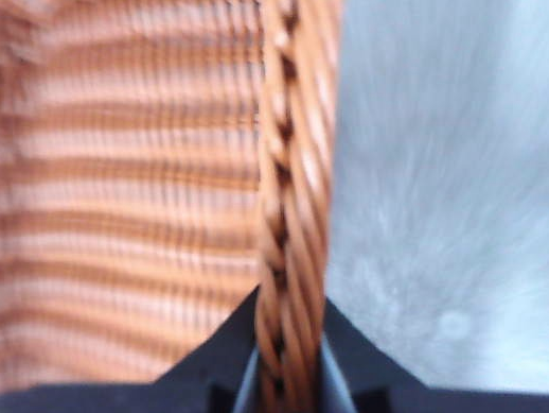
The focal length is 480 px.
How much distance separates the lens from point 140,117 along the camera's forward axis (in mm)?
206

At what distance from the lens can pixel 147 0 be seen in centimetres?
19.8

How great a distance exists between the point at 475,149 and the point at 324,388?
0.118 metres

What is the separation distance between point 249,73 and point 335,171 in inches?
1.98

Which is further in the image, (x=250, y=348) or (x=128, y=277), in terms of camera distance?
(x=128, y=277)

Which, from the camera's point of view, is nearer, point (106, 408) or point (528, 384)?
point (106, 408)

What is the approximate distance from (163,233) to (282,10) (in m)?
0.135

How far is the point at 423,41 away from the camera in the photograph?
174 millimetres

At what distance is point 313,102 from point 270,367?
0.053 meters

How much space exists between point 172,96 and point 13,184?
93mm

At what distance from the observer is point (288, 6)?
0.290 ft

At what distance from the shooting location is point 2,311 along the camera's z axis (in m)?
0.230

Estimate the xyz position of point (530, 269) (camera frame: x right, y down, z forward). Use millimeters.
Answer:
(90, 22, 166)

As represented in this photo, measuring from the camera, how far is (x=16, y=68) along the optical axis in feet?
0.741

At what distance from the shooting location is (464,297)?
6.83 inches

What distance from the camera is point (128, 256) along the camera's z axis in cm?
21.2

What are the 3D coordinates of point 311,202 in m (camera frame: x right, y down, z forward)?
(0.007, -0.001, 0.090)

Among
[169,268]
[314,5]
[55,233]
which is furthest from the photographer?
[55,233]

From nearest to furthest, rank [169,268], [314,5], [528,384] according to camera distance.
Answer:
[314,5] → [528,384] → [169,268]

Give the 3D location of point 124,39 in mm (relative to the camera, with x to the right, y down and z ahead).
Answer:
(-63, -71, 205)

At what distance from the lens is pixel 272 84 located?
9.2 centimetres

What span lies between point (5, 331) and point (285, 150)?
0.660 ft

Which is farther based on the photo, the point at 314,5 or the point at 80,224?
the point at 80,224
